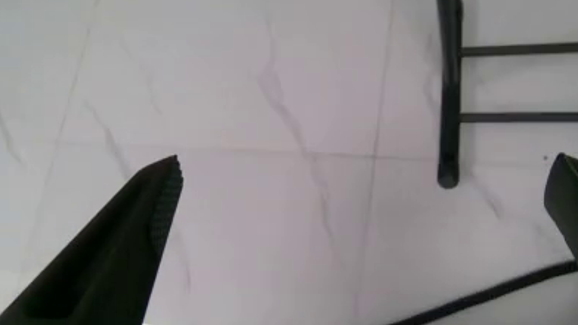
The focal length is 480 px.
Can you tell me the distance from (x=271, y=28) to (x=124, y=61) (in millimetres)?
391

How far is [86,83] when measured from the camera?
4.174 ft

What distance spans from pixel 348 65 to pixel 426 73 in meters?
0.170

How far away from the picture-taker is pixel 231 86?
44.50 inches

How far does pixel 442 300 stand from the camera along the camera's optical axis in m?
0.846

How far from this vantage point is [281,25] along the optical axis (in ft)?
3.724

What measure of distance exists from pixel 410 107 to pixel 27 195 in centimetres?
94.0

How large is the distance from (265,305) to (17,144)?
79.9 centimetres

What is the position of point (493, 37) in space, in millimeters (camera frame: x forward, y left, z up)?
(961, -417, 255)

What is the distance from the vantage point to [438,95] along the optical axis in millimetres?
964

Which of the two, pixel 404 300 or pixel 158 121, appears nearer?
pixel 404 300

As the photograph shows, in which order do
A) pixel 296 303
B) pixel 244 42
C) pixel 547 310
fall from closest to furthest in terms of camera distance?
pixel 547 310 < pixel 296 303 < pixel 244 42

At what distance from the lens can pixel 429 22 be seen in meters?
1.007

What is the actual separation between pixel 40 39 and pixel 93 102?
0.306 m

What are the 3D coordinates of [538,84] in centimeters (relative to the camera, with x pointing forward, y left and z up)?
(90.3, -48.5, 15.1)

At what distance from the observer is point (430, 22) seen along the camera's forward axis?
1.003 metres

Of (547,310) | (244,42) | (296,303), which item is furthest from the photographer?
(244,42)

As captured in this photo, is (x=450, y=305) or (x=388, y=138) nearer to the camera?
(x=450, y=305)

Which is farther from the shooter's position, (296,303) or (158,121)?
(158,121)

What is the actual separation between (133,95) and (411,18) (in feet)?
2.233

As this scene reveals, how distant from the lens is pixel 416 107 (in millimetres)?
972

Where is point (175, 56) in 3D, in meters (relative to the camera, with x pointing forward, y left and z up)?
(1.208, 0.273, 0.256)

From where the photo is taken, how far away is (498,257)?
32.91 inches
